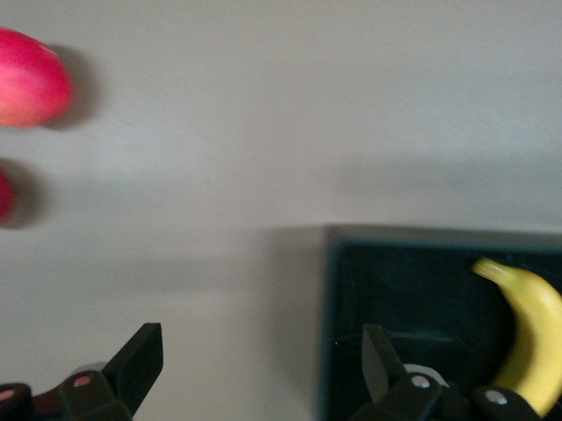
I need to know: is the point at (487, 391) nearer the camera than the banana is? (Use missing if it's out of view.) Yes.
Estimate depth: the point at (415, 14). Looks like 298 mm.
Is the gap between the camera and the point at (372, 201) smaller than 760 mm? Yes.
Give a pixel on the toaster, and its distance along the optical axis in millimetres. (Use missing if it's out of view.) missing
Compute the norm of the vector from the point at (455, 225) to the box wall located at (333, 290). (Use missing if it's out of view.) My estimate is 134 mm.
